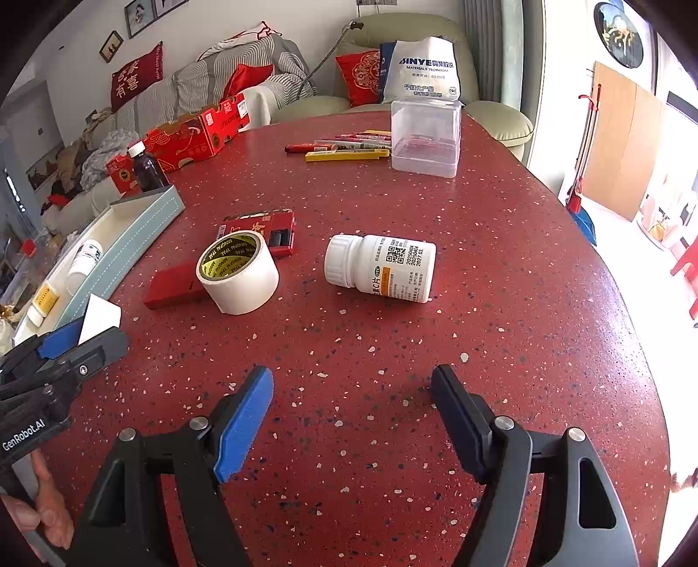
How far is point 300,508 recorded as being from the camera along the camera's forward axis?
3.43 inches

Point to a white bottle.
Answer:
[384,268]

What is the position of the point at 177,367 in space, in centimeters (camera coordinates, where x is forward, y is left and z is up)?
(13.8, 10.7, -4.2)

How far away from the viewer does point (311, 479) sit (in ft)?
0.316

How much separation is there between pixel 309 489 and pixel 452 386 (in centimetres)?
7.4

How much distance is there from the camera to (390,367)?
128 mm

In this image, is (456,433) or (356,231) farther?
(356,231)

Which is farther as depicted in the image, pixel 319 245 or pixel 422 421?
pixel 319 245

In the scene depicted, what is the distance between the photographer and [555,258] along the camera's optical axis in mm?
161

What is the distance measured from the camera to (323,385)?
0.126 metres

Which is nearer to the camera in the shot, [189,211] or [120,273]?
[120,273]

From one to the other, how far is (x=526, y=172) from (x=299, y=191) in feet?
0.877

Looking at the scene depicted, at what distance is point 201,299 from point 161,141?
17.03 inches

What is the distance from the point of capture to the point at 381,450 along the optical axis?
0.337ft

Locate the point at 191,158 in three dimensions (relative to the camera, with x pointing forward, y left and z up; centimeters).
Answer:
(39.4, 30.5, 26.7)

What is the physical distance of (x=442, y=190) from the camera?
22.8 cm

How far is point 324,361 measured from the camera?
0.134m

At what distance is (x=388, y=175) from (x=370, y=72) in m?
1.124
